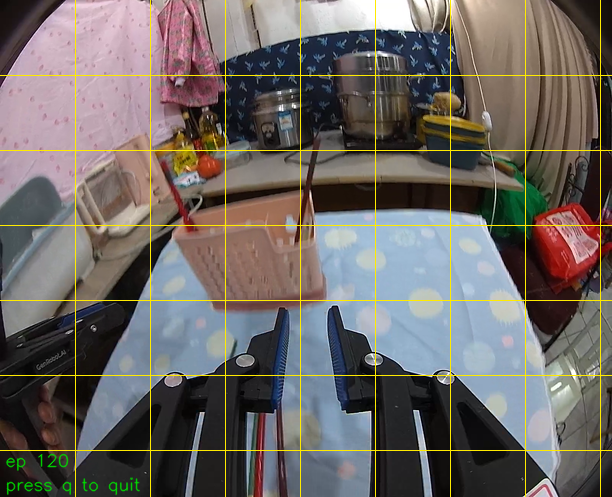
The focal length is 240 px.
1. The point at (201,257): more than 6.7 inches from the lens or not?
yes
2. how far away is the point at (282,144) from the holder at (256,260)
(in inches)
Approximately 28 inches.
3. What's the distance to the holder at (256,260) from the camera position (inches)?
It's roughly 11 inches from the lens.
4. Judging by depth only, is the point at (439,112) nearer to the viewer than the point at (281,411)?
no
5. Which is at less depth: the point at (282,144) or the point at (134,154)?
Pretty sure it's the point at (134,154).
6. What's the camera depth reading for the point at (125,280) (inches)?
About 23 inches.
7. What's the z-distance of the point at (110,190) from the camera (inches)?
Depth: 19 inches.
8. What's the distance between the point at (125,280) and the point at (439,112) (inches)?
Somewhere around 49 inches.
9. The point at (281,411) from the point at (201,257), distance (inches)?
Just about 8 inches.
